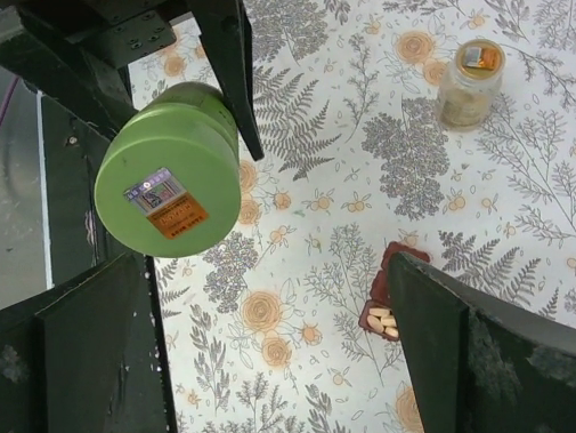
Which is nearer to the camera, would you say: point (443, 136) or point (221, 193)?
Answer:
Point (221, 193)
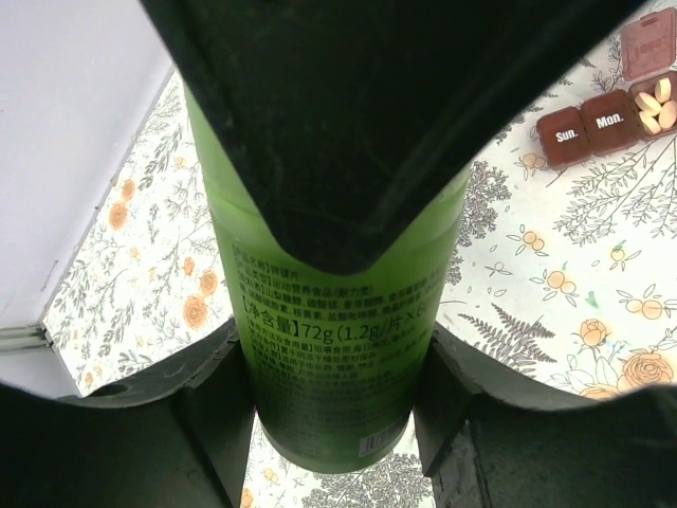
Which is nearer to the camera, would you say: point (91, 185) or point (629, 235)?
Answer:
Point (629, 235)
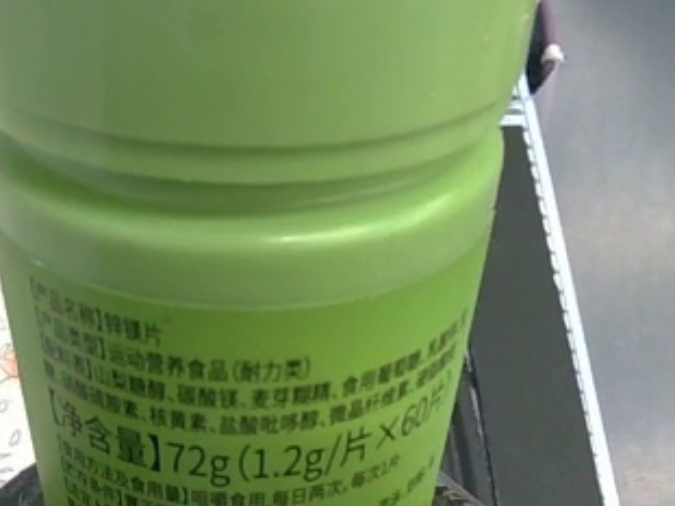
Which is nearer to the camera, would you say: point (330, 176) or point (474, 389)?
Answer:
Point (330, 176)
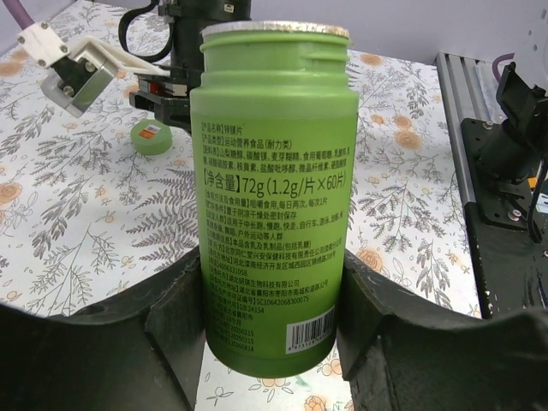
Which is nearer to the camera, would you say: point (413, 136) or point (517, 293)?
Answer:
Point (517, 293)
